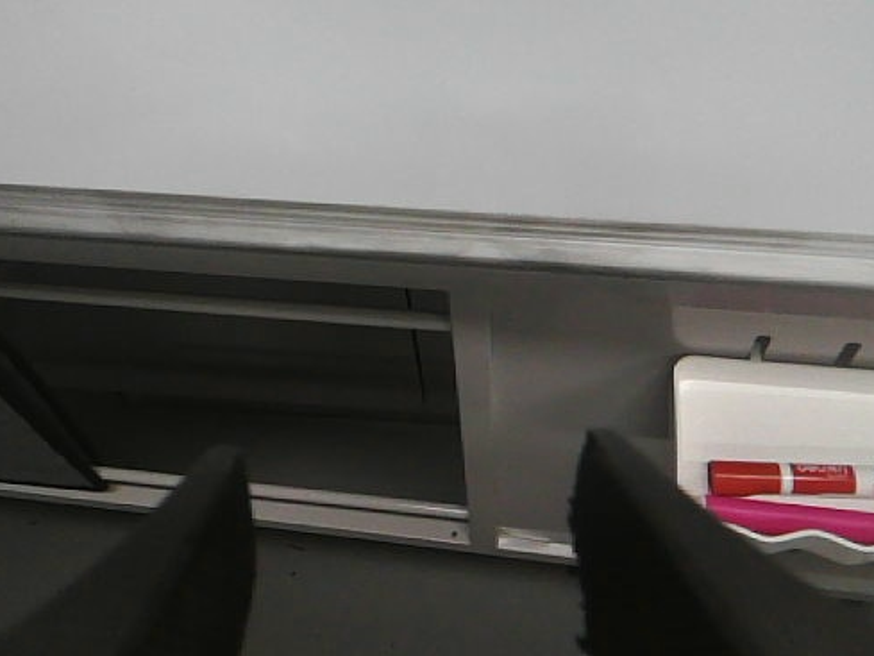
Q1. distance left right from fingers to the marker at <767, 517>?
[A] left 16.3 cm
[B] right 16.3 cm
A1. B

Q2. In the gripper's own coordinates, how far up or down is the marker at <767, 517> from its approach axis?
[A] down 17.7 cm
[B] up 17.7 cm
A2. A

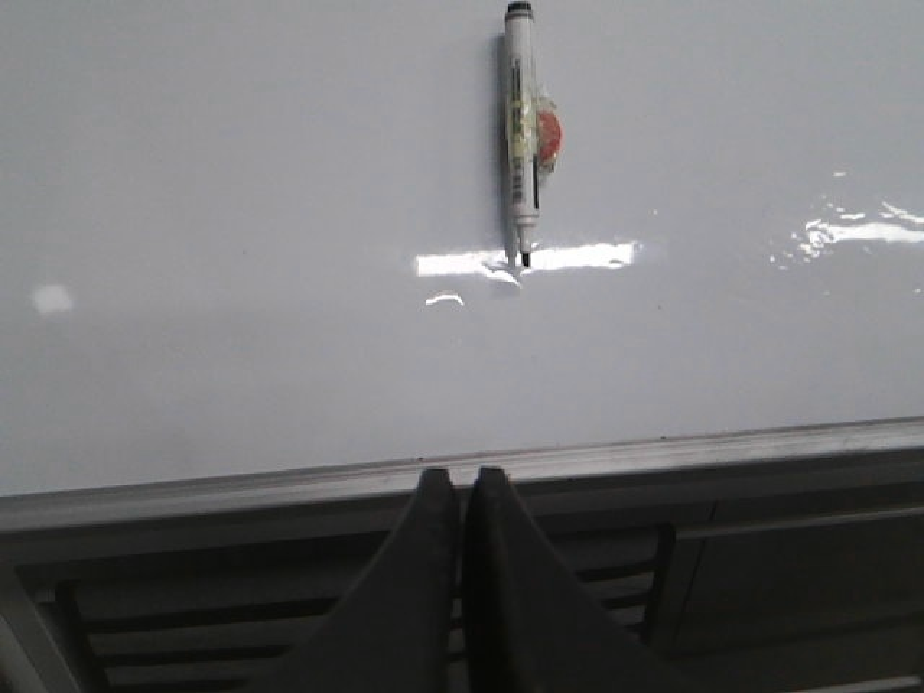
Q3. distance left right from fingers to the marker at <521, 65>?
[A] right 3.4 cm
[B] left 3.4 cm
A3. A

Q4. In the gripper's own coordinates, how far up or down is the marker at <521, 65> from its approach axis?
[A] up 6.5 cm
[B] down 6.5 cm
A4. A

